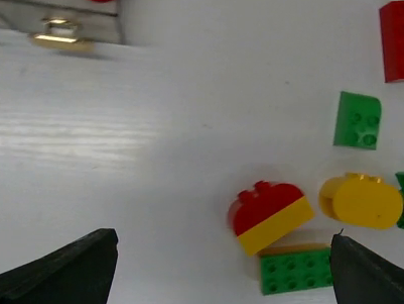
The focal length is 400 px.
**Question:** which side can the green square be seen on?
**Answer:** right

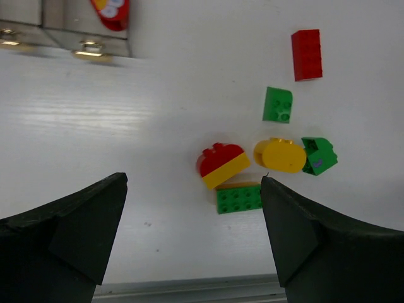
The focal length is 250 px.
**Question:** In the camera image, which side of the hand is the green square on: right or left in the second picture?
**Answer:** right

